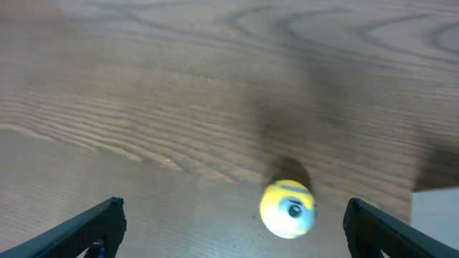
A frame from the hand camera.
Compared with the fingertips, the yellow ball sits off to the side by 55mm right.
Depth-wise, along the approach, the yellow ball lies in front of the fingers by 98mm.
